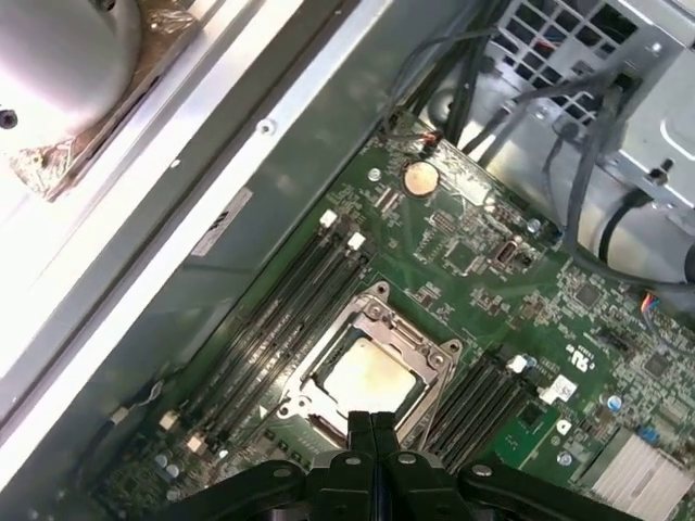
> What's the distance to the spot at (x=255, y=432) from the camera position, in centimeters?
25.9 cm
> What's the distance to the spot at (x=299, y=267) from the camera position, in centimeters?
26.0 cm
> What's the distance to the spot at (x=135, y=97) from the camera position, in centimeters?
28.5 cm
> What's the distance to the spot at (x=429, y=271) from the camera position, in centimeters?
26.0 cm
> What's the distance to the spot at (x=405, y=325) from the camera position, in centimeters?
25.4 cm
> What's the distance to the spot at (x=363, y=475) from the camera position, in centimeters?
10.4 cm
